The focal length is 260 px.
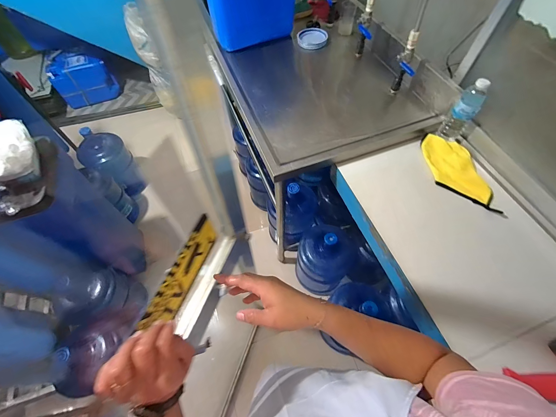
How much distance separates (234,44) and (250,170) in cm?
60.3

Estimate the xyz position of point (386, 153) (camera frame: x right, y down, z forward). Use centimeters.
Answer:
(35.0, -17.6, 85.1)

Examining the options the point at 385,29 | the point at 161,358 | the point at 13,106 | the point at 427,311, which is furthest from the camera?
the point at 13,106

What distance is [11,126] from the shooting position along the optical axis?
840mm

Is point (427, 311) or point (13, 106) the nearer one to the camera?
point (427, 311)

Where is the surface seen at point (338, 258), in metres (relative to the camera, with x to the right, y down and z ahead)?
(0.275, 0.229, 1.199)

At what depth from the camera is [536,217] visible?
28.59 inches

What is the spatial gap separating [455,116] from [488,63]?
161mm

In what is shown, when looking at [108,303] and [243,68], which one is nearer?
[243,68]

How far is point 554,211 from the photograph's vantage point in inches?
27.08

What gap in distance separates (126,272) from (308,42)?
130.0cm

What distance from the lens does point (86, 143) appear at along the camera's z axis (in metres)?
1.471

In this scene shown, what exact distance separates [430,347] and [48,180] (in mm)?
1185

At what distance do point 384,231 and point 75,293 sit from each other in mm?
1212

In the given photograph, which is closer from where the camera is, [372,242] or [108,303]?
[372,242]

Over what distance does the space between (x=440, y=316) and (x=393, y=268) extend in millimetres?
147

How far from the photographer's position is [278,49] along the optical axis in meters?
1.097

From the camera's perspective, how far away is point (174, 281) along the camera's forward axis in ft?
1.185

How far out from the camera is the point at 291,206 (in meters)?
1.271

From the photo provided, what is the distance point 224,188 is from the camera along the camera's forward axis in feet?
1.328

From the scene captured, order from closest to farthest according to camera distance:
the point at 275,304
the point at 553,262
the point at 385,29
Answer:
1. the point at 275,304
2. the point at 553,262
3. the point at 385,29

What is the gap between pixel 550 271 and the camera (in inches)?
26.81

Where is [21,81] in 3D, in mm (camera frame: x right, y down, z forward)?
(-1164, -576, 1193)
